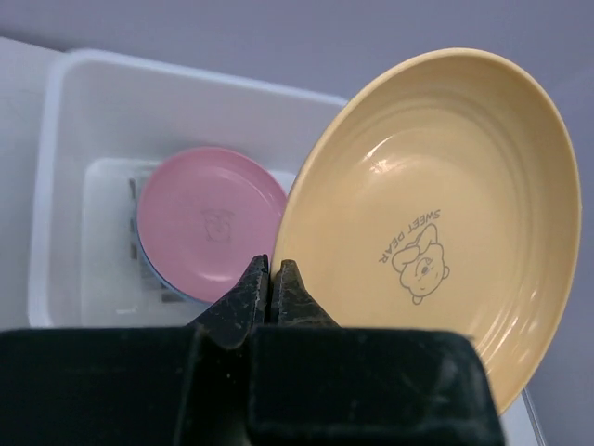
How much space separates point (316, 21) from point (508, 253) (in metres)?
0.422

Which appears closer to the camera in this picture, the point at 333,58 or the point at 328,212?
the point at 328,212

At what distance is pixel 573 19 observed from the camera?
0.538m

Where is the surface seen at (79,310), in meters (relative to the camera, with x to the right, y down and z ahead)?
(-0.214, 0.085, 0.366)

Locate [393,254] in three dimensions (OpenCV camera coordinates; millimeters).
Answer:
(53, 14, 187)

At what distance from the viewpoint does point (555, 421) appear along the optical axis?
614mm

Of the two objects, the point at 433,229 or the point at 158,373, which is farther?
the point at 433,229

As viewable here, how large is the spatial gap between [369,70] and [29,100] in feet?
1.602

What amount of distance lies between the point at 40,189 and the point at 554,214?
1.140 feet

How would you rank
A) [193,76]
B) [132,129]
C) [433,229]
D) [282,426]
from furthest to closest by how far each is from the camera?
1. [132,129]
2. [193,76]
3. [433,229]
4. [282,426]

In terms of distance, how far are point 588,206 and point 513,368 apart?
0.547 meters

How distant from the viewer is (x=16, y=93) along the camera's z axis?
17.85 inches

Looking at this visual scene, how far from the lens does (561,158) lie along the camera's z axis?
0.200 meters

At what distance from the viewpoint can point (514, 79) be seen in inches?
6.75

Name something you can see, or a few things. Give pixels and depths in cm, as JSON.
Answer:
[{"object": "pink plate", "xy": [209, 224], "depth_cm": 44.8}, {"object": "bin", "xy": [65, 167], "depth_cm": 33.7}, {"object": "blue plate", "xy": [164, 282], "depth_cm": 38.2}]

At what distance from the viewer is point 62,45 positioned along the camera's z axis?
1.633ft

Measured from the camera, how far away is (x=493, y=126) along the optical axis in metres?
0.193

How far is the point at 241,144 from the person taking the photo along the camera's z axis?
0.482m
